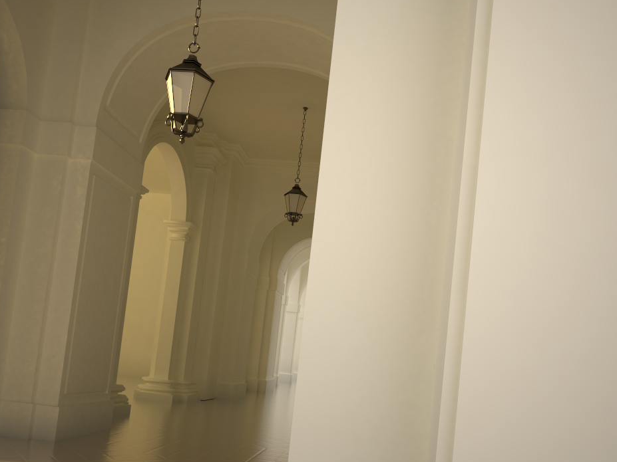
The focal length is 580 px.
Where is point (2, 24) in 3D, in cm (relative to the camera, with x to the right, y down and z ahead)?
(-360, -239, 734)

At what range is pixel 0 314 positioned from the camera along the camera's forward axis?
7.03 metres

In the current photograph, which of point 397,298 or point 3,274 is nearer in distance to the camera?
point 397,298

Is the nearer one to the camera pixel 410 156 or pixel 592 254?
pixel 592 254

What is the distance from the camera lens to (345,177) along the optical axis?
250 centimetres

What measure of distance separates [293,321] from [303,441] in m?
27.0

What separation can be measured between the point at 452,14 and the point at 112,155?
255 inches

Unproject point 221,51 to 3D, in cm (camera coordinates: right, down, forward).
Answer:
(-124, -253, 883)

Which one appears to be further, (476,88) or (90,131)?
(90,131)

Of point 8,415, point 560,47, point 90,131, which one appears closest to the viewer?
point 560,47

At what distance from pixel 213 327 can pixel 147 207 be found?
328 inches

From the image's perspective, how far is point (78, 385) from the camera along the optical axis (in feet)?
24.6

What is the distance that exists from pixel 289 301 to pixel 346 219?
27.0m

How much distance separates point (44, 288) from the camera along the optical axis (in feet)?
23.9

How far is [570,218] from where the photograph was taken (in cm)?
196

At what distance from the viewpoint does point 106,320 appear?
8.21 metres

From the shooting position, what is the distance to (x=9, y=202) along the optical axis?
23.9 feet

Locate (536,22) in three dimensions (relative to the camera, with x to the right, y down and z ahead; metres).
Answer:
(0.78, -0.71, 2.12)

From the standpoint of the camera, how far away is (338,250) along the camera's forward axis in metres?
2.43

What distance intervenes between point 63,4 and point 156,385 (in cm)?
830

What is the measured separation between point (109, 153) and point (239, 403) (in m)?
8.48

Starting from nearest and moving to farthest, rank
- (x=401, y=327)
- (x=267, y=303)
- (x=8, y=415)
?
(x=401, y=327) < (x=8, y=415) < (x=267, y=303)

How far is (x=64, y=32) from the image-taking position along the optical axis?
804cm
